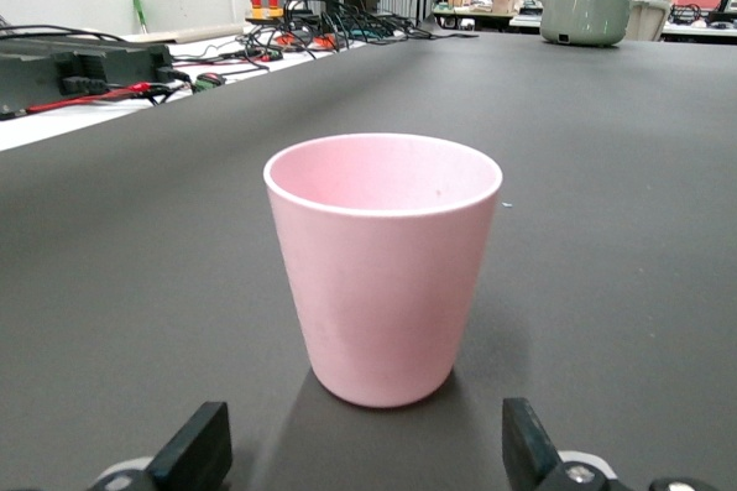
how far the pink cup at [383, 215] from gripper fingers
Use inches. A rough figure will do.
3 inches.

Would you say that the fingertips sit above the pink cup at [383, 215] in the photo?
No.

